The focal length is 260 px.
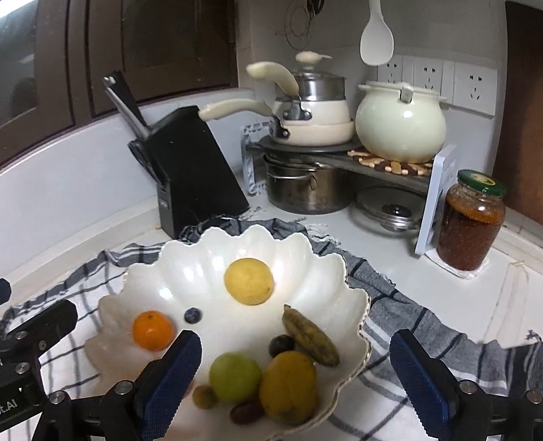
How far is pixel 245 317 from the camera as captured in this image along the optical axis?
29.6 centimetres

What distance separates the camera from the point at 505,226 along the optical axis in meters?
0.365

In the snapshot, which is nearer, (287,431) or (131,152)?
(287,431)

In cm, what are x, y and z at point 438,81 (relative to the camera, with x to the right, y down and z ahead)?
(30.3, -28.1, 37.9)

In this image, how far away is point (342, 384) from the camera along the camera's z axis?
16.1 cm

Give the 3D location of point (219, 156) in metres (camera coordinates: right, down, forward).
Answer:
(-0.094, -0.117, 0.463)

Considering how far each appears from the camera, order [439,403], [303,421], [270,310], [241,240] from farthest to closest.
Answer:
[241,240] > [270,310] > [303,421] > [439,403]

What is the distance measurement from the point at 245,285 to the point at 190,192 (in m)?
0.236

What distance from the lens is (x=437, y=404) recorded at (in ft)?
0.175

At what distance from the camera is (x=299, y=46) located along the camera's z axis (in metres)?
0.516

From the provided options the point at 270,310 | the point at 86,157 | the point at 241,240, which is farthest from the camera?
the point at 86,157

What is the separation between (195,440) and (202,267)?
0.224 metres

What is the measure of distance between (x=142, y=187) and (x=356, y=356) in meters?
0.500

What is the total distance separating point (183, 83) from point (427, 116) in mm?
508

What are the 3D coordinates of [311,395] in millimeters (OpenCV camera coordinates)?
(28, 129, 162)

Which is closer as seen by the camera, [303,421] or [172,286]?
[303,421]

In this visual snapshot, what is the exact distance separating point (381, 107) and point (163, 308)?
1.388 ft

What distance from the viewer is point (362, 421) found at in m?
0.175

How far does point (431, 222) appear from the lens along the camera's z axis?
1.065ft

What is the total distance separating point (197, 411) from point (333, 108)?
1.636 feet

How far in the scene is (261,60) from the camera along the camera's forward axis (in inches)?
21.88

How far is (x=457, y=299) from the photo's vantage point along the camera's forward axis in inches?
11.40

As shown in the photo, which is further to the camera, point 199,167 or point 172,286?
point 199,167
